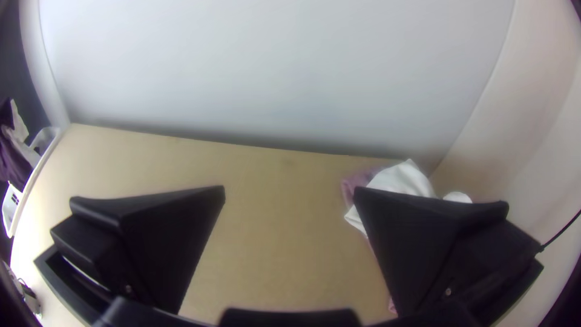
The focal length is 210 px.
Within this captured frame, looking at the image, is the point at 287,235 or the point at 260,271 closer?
the point at 260,271

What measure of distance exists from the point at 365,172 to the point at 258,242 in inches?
10.72

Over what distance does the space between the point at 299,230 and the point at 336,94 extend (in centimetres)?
34.2

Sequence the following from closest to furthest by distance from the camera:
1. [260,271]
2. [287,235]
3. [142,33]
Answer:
1. [260,271]
2. [287,235]
3. [142,33]

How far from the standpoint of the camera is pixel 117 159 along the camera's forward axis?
41.4 cm

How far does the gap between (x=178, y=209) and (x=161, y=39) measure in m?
0.547

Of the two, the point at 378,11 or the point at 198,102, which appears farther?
the point at 198,102

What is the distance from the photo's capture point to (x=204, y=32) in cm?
41.7

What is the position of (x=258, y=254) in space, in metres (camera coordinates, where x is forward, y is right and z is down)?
(0.317, -0.056, 0.199)

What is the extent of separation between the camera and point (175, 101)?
21.71 inches

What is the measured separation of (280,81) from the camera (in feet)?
1.653

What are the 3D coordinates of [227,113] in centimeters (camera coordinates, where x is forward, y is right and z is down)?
(57.8, -18.4, -7.3)

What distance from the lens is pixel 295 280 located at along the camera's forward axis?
28.8 centimetres

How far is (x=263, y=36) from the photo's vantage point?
0.426 m

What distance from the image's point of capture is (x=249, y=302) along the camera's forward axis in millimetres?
251

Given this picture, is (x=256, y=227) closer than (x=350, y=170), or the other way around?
(x=256, y=227)

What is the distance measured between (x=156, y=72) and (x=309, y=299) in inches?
25.84

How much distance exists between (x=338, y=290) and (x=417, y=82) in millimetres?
526

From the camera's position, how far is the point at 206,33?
0.419 metres

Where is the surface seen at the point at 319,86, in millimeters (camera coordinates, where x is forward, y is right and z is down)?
(509, 72, -131)

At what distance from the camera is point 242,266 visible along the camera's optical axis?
29.6 cm

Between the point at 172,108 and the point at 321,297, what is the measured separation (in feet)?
2.066

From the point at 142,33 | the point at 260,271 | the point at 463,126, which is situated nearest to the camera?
the point at 260,271
